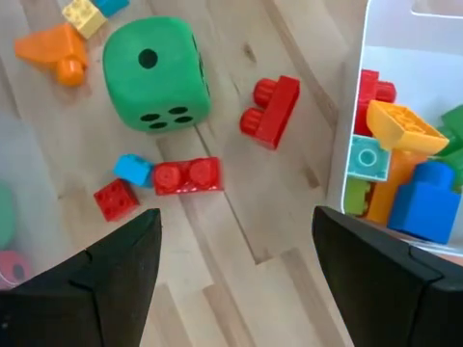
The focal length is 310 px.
closer to TCP (the small red block near (116, 199)/the red two-stud block near (187, 177))	The red two-stud block
the small blue block near (132, 169) depth	29 cm
the small blue block near (132, 169) left or right of hand	Left
